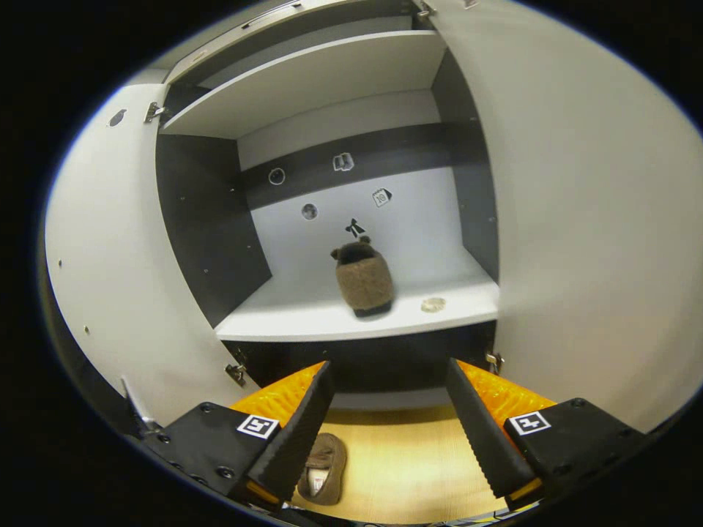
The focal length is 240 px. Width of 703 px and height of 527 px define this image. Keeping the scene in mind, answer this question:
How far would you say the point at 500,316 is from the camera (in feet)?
0.79

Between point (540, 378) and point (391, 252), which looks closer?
point (540, 378)

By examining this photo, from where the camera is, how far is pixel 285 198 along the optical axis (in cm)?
52.8

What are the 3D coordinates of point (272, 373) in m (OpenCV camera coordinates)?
(-0.195, 0.287, 0.467)

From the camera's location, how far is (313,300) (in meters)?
0.40

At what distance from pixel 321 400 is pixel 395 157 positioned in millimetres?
497

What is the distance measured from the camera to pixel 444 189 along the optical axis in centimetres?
45.2

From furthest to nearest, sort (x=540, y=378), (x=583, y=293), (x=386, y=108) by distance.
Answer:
(x=386, y=108) → (x=540, y=378) → (x=583, y=293)

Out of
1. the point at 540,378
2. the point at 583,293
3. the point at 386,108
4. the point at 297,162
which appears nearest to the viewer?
the point at 583,293

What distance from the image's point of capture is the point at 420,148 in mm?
429

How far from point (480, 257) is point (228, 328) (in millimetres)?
470

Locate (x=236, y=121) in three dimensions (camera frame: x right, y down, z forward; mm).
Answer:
(-278, -358, 379)

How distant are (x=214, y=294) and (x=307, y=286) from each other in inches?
7.68

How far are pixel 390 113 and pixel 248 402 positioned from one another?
57.2 centimetres

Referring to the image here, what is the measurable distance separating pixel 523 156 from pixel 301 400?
9.92 inches

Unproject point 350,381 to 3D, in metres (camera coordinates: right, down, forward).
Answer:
(-0.011, 0.274, 0.421)

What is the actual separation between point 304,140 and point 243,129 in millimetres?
177

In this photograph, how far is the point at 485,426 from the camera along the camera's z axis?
0.06m

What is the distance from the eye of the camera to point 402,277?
406 millimetres

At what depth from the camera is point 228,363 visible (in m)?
0.36

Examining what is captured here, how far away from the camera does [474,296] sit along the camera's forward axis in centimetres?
27.8

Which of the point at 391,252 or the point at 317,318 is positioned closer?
the point at 317,318

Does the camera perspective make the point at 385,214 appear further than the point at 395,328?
Yes
